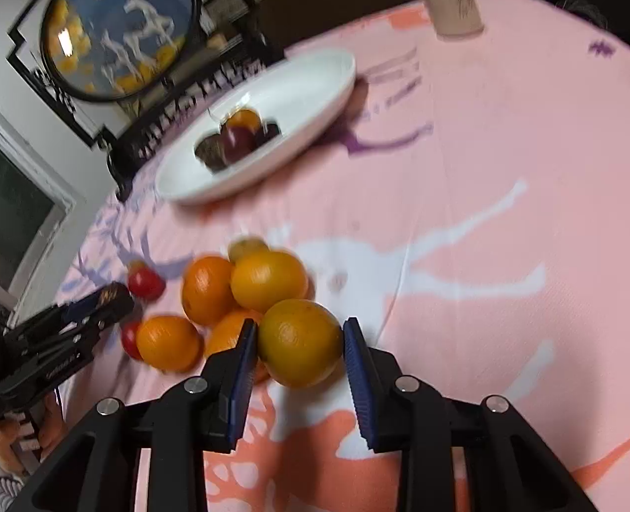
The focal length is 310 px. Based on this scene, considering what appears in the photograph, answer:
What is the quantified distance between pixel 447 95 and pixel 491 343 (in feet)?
0.65

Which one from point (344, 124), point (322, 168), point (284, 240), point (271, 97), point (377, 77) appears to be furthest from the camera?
point (271, 97)

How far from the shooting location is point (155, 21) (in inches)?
13.34

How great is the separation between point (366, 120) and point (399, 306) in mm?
172

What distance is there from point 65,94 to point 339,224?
0.58m

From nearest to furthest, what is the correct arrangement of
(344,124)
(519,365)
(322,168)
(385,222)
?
(519,365)
(385,222)
(322,168)
(344,124)

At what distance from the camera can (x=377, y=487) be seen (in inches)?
3.69

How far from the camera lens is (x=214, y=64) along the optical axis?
1.391ft

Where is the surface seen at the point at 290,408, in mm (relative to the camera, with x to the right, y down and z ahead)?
(-11, 72, 132)

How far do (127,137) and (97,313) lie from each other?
430 millimetres

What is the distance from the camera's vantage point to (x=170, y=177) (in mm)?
320

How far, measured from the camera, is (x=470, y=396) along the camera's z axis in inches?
3.89

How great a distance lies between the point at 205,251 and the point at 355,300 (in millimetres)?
144

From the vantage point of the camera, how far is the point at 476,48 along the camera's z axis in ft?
0.76

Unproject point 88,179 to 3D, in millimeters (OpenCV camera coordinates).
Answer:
(-1064, -355, 1113)

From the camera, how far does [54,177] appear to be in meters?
0.98

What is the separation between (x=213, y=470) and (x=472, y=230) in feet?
0.60

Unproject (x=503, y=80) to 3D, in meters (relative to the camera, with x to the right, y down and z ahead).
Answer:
(0.157, -0.143, 0.185)

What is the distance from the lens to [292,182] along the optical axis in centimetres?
23.5

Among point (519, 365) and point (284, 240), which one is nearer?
point (519, 365)

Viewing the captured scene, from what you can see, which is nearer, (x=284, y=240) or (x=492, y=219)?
(x=492, y=219)

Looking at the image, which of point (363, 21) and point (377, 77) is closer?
point (377, 77)

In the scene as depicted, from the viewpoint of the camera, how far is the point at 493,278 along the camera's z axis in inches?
4.72
